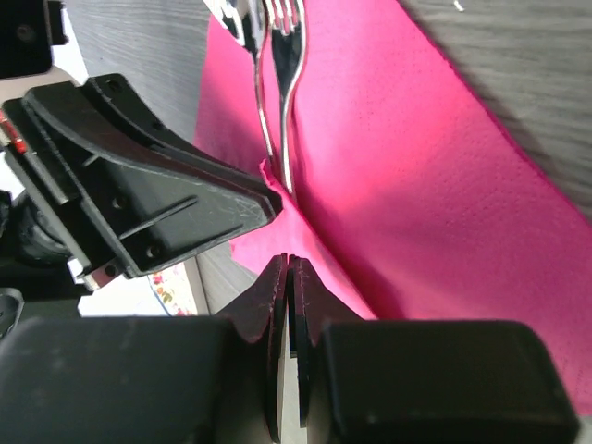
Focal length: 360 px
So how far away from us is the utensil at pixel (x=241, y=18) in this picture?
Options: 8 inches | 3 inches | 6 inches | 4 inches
6 inches
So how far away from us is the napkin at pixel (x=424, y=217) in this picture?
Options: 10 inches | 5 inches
5 inches
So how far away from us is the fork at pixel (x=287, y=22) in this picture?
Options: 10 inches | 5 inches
5 inches
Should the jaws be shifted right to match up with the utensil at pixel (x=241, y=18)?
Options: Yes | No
No
